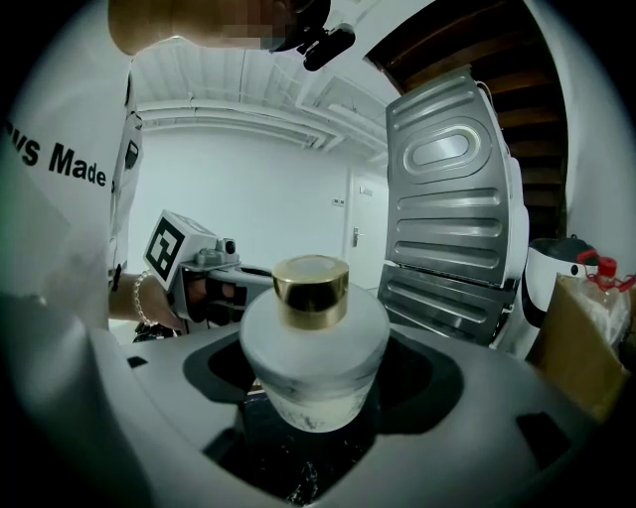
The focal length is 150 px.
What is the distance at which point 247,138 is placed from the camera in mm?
1543

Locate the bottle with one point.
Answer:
(314, 347)

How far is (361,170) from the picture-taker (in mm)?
2352

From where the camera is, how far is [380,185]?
2576mm

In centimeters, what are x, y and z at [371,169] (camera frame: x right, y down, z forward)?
(94.3, -148.5, 244.2)

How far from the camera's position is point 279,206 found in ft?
6.13

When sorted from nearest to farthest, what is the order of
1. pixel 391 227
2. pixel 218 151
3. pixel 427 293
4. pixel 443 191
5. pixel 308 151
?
1. pixel 443 191
2. pixel 427 293
3. pixel 391 227
4. pixel 218 151
5. pixel 308 151

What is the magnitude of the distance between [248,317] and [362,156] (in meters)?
2.92

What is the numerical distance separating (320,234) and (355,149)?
155.8cm

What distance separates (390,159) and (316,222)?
156.4 centimetres

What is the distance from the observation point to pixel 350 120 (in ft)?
4.67

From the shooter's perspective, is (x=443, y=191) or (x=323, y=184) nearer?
(x=443, y=191)

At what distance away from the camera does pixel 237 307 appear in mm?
135

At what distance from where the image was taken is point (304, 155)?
1.90 m

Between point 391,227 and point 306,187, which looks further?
point 306,187

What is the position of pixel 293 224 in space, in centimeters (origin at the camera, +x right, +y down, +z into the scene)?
(-33.8, -35.7, 198.4)

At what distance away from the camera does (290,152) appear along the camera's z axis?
181.4 centimetres

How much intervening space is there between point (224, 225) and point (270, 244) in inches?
24.34
